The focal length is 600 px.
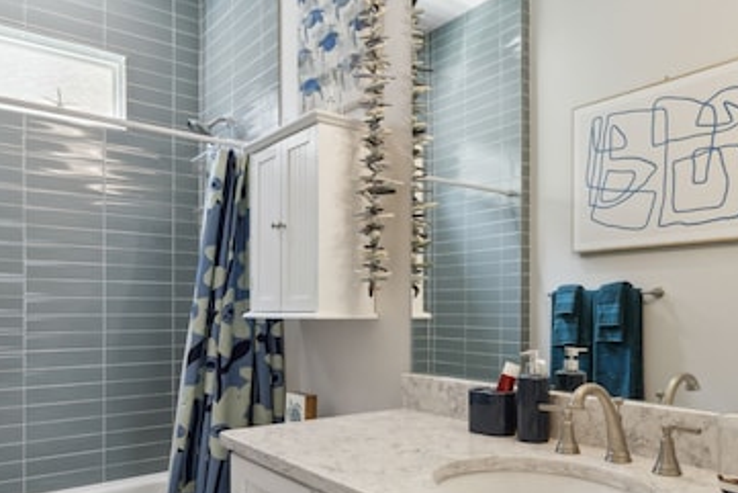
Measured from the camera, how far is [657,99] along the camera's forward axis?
108 centimetres

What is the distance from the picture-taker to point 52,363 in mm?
2724

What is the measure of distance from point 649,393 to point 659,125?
0.50 meters

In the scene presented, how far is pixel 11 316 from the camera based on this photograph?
267 centimetres

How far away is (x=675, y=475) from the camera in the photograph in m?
0.90

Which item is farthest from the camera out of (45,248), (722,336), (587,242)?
(45,248)

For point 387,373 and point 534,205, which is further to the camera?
point 387,373

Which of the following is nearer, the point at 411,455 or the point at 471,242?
the point at 411,455

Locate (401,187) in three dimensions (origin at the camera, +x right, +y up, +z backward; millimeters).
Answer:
(101, 159, -1711)

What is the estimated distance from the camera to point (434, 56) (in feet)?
5.37

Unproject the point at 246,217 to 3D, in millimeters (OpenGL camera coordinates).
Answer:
(-436, 94, -2339)

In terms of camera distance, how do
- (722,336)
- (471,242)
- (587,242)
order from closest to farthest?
(722,336)
(587,242)
(471,242)

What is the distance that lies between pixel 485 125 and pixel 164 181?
2028 mm

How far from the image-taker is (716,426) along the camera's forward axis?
92 cm

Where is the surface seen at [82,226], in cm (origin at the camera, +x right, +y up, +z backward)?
(-123, 7, -287)

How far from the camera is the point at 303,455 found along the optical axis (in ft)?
3.69

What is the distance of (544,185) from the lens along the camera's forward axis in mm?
1283

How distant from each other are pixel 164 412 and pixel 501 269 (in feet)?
6.98

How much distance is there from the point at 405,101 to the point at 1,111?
6.22ft

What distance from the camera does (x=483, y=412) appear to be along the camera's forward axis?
1.27 m

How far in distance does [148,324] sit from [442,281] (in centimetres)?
187

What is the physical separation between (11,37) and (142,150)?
2.08ft

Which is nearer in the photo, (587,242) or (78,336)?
(587,242)
